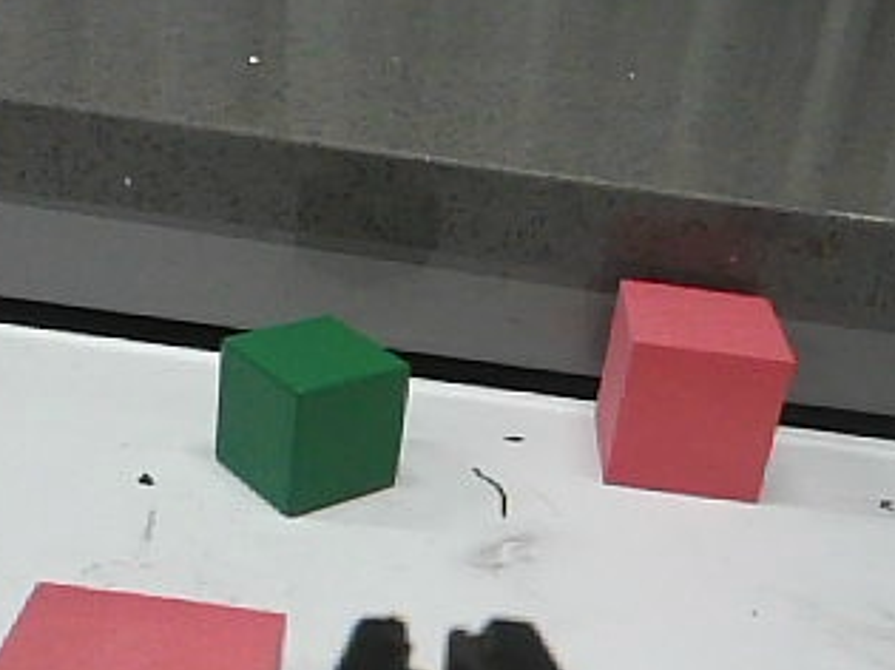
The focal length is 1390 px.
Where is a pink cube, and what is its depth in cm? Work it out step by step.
Location: (700, 364)
Edge pixels: (681, 493), (710, 290)
Size in pixels = √((710 − 681)² + (493 − 290)²) = 205 px
True size ≈ 8.1 cm
Distance = focal length × true size ÷ size in pixels = 1390 × 8.1 ÷ 205 = 54.9 cm
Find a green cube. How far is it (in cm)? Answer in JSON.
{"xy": [308, 393], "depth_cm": 45.7}
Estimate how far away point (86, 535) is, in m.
0.45
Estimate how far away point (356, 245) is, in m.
0.57
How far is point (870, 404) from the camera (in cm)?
58.7
